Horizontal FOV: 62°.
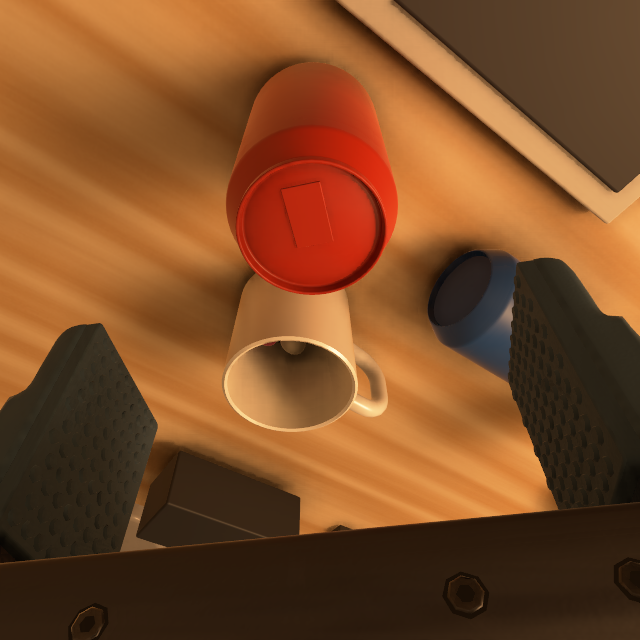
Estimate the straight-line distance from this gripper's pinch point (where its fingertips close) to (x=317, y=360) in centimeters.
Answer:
22.7

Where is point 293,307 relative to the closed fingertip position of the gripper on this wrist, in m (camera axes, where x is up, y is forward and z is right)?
(0.015, 0.161, -0.013)

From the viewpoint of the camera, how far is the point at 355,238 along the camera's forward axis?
194mm

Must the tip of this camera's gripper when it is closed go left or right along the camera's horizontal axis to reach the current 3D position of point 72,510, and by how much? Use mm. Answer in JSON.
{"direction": "left", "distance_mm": 47}

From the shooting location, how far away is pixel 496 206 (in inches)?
12.38

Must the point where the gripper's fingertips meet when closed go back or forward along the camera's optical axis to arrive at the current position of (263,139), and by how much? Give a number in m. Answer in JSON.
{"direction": "forward", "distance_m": 0.054}

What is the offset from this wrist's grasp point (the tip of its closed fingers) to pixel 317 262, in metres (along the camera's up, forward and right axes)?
(0.030, 0.070, 0.000)

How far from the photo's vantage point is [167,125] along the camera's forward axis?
28.4 centimetres

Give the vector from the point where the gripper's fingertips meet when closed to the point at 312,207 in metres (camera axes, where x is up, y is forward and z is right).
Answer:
(0.048, 0.054, -0.001)

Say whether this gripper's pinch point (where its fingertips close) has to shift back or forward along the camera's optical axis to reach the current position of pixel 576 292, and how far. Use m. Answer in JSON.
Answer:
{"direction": "back", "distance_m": 0.029}

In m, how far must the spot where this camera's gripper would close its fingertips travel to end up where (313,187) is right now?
0.073

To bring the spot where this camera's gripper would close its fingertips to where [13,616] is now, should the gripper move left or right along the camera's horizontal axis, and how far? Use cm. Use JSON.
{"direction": "left", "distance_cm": 3.6}

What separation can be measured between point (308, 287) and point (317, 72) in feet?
0.339

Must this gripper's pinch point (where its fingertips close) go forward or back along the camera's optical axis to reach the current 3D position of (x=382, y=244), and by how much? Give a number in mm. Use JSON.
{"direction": "forward", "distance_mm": 62}

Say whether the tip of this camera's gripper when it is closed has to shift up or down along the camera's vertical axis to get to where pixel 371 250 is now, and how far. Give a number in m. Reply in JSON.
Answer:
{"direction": "up", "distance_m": 0.034}

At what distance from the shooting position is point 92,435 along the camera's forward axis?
0.370 ft

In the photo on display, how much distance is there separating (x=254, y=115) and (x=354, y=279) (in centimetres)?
8.6

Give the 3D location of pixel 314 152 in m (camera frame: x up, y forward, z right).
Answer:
(0.056, 0.177, -0.002)

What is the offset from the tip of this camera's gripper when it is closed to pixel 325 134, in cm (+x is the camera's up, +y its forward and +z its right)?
(7.2, 4.9, 0.3)

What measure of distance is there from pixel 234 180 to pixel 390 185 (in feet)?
0.185
